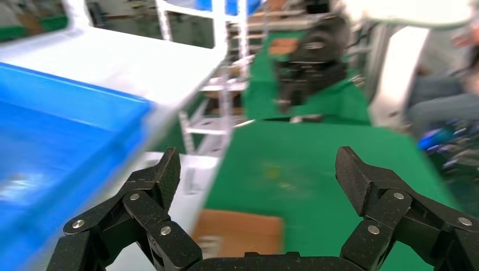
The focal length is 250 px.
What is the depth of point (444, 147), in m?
1.914
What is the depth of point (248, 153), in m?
0.766
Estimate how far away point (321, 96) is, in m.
1.333
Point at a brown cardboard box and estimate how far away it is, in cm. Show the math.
Pixel: (231, 234)
Edge pixels: (193, 234), (282, 234)
Size in pixels = 282 - 193 = 89 px
Actual size ~ 19.3 cm
Depth = focal length * actual size / size in pixels = 250 * 19.3 / 89 = 54.2 cm
